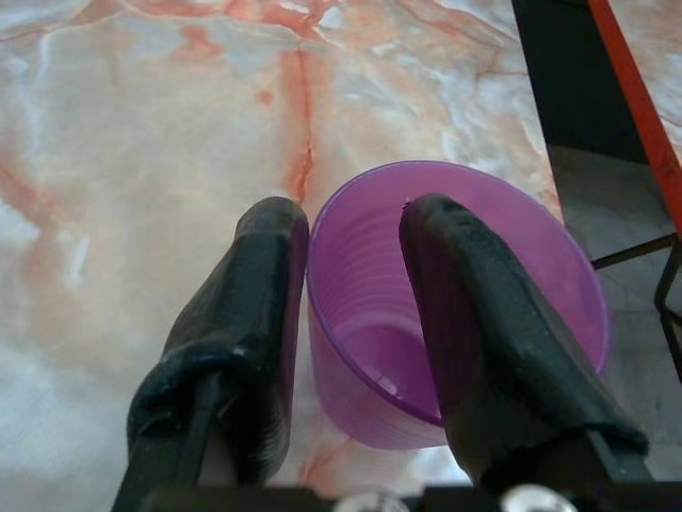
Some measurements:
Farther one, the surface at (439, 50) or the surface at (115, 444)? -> surface at (439, 50)
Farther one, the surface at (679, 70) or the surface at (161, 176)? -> surface at (679, 70)
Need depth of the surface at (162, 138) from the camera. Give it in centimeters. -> 23.1
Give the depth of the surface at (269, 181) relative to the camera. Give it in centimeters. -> 22.3
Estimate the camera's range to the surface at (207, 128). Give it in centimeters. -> 23.9
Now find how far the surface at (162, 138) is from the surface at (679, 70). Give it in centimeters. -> 38.6
